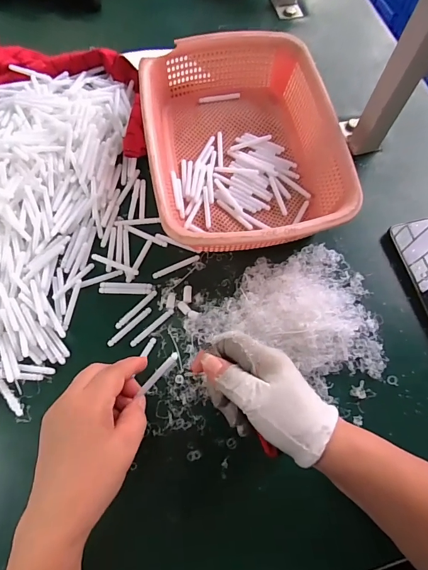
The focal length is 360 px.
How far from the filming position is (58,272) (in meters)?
0.421

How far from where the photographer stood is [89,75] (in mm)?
517

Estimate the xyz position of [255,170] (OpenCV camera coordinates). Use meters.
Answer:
(0.053, -0.148, 0.470)

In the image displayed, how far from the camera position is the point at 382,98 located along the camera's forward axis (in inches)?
16.55

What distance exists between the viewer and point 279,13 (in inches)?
23.46

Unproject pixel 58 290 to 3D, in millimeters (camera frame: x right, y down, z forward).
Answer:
(-176, 7, 411)

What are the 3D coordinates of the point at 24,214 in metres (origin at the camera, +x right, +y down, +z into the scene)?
(-0.224, -0.083, 0.430)

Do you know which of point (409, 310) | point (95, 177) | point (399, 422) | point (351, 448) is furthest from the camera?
point (95, 177)

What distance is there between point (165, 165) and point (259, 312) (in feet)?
0.753

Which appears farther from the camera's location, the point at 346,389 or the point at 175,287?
the point at 175,287

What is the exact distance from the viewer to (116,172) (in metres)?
0.473

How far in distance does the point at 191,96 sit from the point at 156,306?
30.5 cm

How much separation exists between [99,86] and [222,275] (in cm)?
32.7

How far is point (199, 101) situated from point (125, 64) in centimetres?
11.4

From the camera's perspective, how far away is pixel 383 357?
387 millimetres

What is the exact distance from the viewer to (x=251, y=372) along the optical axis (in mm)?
303

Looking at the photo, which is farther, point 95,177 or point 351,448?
point 95,177

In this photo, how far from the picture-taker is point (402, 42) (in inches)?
14.70

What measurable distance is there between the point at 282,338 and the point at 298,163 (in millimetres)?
241

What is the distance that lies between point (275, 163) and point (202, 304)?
21.5 centimetres

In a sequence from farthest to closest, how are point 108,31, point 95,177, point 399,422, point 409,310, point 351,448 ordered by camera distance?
point 108,31
point 95,177
point 409,310
point 399,422
point 351,448

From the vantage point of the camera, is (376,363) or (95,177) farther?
(95,177)

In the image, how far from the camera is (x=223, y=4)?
2.015 ft
